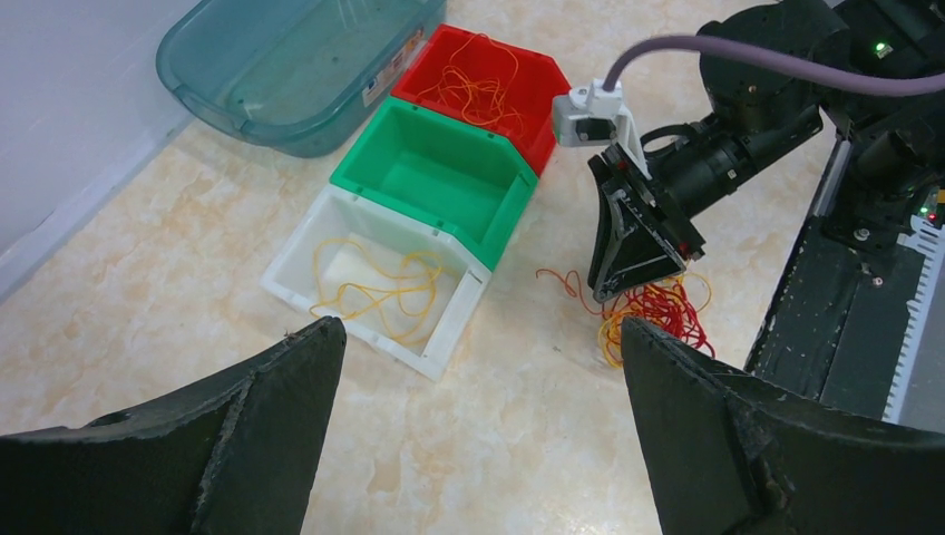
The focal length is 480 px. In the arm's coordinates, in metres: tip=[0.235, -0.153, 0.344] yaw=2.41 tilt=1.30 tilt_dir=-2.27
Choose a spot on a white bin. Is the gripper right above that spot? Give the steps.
White bin: pixel (391, 236)
Going straight down, the gripper lands at: (514, 436)
Error right in the image ≈ -0.119 m
Error up in the image ≈ 0.190 m
Image right, in the arm's axes = (cos(yaw), sin(yaw)) = (cos(2.41), sin(2.41)) = (-0.744, 0.668)
Image up, in the arm's axes = (-sin(yaw), cos(yaw)) = (-0.668, -0.744)
Move = error right × image right + error up × image up = -0.119 × (-0.744, 0.668) + 0.190 × (-0.668, -0.744) = (-0.038, -0.221) m
Target = tip + move = (0.235, -0.153) + (-0.038, -0.221) = (0.197, -0.374) m
Distance to move = √((-0.038)² + (-0.221)²) = 0.224 m
Lined up (within 0.02 m)? 0.224 ≥ 0.02, so no
